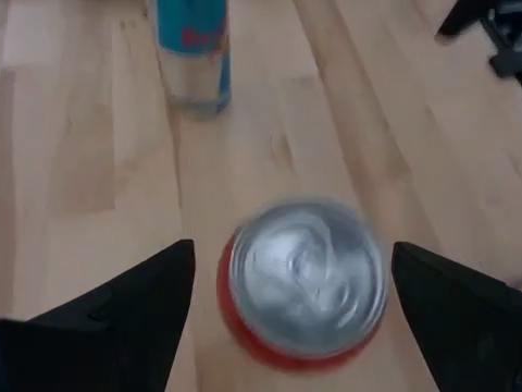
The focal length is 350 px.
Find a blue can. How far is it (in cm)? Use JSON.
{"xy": [193, 20], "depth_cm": 21.7}
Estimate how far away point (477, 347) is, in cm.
7.2
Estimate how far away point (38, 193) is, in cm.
25.7
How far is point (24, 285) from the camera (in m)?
0.228
